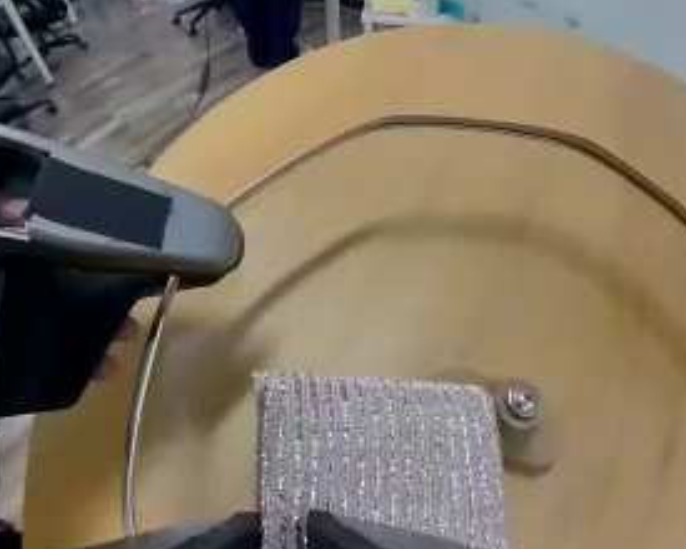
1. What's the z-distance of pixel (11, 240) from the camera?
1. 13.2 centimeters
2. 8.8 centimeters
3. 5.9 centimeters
2
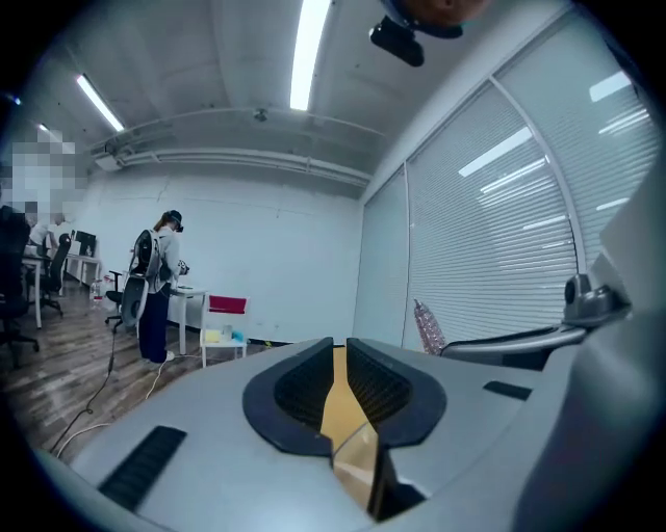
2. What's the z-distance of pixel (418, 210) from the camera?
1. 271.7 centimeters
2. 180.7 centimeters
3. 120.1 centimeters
3
